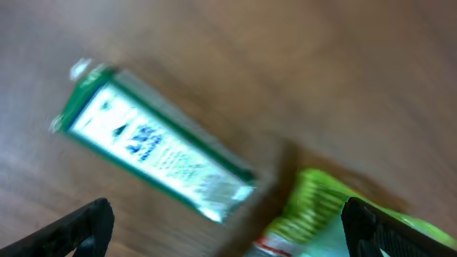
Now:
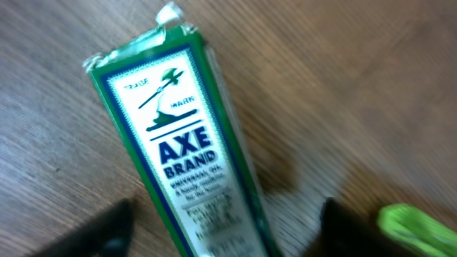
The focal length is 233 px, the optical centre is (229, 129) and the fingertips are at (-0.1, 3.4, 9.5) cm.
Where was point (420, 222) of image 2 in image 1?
[325, 181]
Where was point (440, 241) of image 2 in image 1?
[334, 190]
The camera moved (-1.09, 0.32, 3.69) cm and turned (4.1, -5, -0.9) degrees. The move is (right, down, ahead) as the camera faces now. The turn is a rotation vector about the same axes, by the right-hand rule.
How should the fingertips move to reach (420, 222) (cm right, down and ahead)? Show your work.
Same point in image 1: (325, 181)
Lens distortion: small
With the camera's turn undone = (325, 181) rotated by (-4.1, 5, 0.9) degrees = (351, 203)
Disparity in x = 351 - 420 = -69 px
Pixels from centre = 351 - 229 = 122 px
Depth = (focal length × move right - pixels from centre × move ahead) / disparity = (233 × (-1.09) - 122 × 3.69) / (-69) = (-253.97 - 450.18) / (-69) = -704.15 / (-69) = 10.2 cm
Right of the camera = (x - centre x) × depth / focal length = (420 - 229) × 10.2 / 233 = 8.4 cm
Down from the camera = (y - centre y) × depth / focal length = (222 - 129) × 10.2 / 233 = 4.1 cm
Offset = (right, down, depth) - fingertips = (8.4, 4.1, 10.2) - (-0.1, 3.4, 9.5) = (8.5, 0.7, 0.7) cm
Between the fingers? no
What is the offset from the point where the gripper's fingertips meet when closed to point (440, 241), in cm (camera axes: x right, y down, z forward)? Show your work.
Same point in image 1: (334, 190)
Lens distortion: small
With the camera's turn undone = (334, 190) rotated by (-4.1, 5, 0.9) degrees = (361, 213)
Disparity in x = 361 - 440 = -79 px
Pixels from centre = 361 - 229 = 132 px
Depth = (focal length × move right - pixels from centre × move ahead) / disparity = (233 × (-1.09) - 132 × 3.69) / (-79) = (-253.97 - 487.08) / (-79) = -741.05 / (-79) = 9.4 cm
Right of the camera = (x - centre x) × depth / focal length = (440 - 229) × 9.4 / 233 = 8.5 cm
Down from the camera = (y - centre y) × depth / focal length = (241 - 129) × 9.4 / 233 = 4.5 cm
Offset = (right, down, depth) - fingertips = (8.5, 4.5, 9.4) - (-0.1, 3.4, 9.5) = (8.6, 1.1, -0.1) cm
Between the fingers? no
